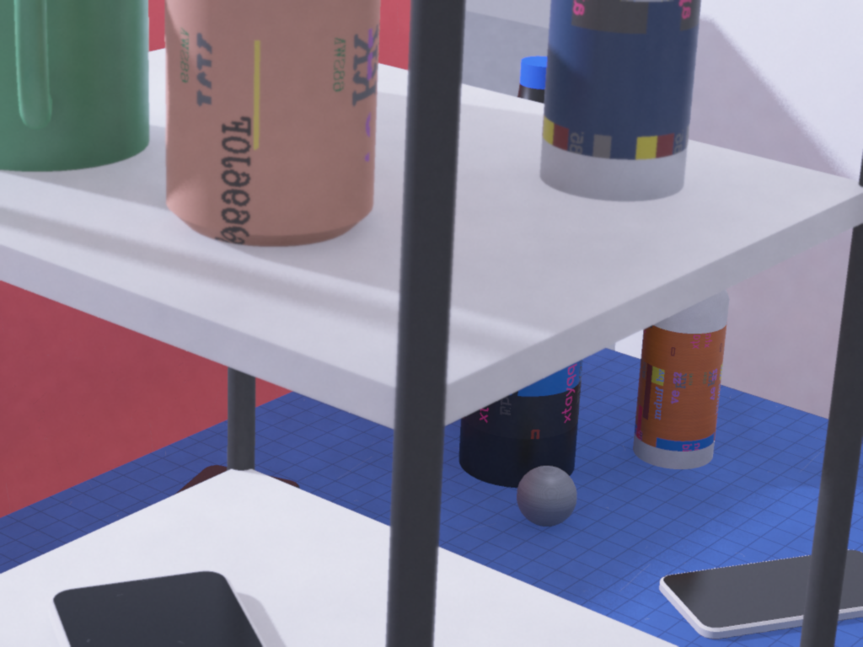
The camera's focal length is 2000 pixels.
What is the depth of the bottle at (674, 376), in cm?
148.1
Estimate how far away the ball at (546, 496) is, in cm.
140.0
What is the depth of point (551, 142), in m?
0.693
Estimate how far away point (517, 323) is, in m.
0.576
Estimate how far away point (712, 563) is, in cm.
137.8
